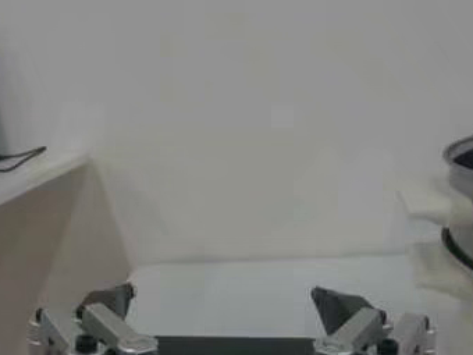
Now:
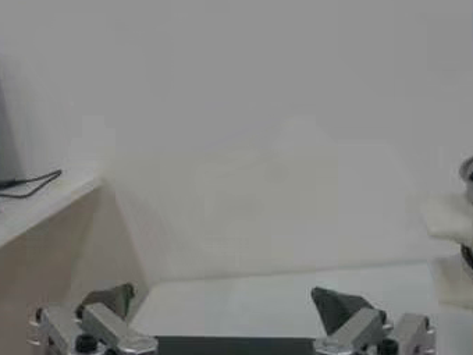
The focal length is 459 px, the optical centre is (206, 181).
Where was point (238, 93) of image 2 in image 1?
[228, 74]
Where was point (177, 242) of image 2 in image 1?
[161, 224]
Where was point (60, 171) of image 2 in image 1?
[44, 148]
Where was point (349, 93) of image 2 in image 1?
[341, 78]
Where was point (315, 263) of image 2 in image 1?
[299, 250]
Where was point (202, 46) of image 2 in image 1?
[193, 24]
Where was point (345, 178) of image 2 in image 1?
[333, 165]
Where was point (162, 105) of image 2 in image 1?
[150, 83]
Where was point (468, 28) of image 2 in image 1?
[463, 15]
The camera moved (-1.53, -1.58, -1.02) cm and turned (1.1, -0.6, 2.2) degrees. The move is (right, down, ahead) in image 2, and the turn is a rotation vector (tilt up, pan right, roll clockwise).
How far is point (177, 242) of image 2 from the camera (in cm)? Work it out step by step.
Same point in image 1: (161, 224)
Lens distortion: small
With the camera's turn undone = (161, 224) rotated by (-1.1, 0.6, -2.2) degrees = (168, 234)
Parallax in x = 168 - 177 = -9 px, too small to triangulate
Estimated depth ≈ 80.3 cm
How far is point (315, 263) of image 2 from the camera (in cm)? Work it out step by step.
Same point in image 1: (299, 250)
Lens distortion: small
With the camera's turn undone = (299, 250) rotated by (-1.1, 0.6, -2.2) degrees = (307, 255)
Parallax in x = 307 - 315 = -8 px, too small to triangulate
Estimated depth ≈ 75.4 cm
